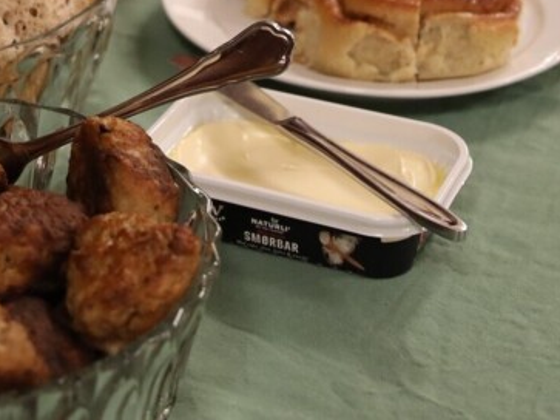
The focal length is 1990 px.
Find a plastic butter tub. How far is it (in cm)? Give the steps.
Location: (309, 215)
Endpoints: (155, 141), (466, 218)
Size in the image = sqrt((466 - 155)**2 + (218 - 141)**2) = 320 px
Real size ~ 13.2 cm
Depth = focal length * real size / size in the image = 1990 * 13.2 / 320 = 82.1 cm
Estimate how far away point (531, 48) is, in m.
0.98
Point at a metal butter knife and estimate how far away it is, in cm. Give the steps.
Location: (352, 162)
Endpoints: (232, 85), (463, 237)
Size in the image = sqrt((463 - 232)**2 + (237 - 85)**2) = 277 px
Real size ~ 11.4 cm
Depth = focal length * real size / size in the image = 1990 * 11.4 / 277 = 81.9 cm
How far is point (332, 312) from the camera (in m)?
0.80
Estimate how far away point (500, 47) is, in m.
0.95
